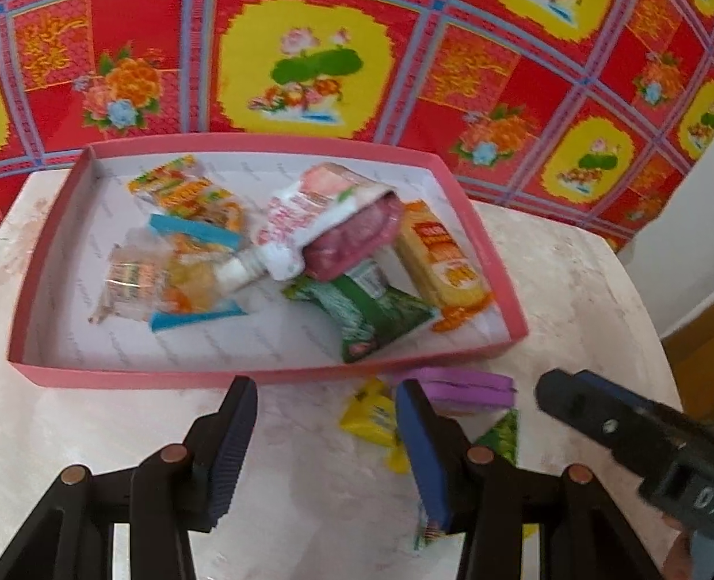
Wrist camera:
[request] does the small yellow wrapped sweet at column 370, row 415 exceed 35 centimetres in distance from the camera
(yes/no)
[reply] No.
[request] i need the depth for the shallow pink cardboard tray at column 262, row 343
Roughly is fine. Say it as you would aloud.
[reply] Eighteen centimetres.
[request] Given 10 centimetres, is the flat purple plastic case at column 465, row 389 nearer the camera than that? (yes/no)
[reply] No.
[request] Find the depth of the spot at column 447, row 342. Roughly is fine. Say it as you would aloud.
[reply] Twenty-one centimetres.
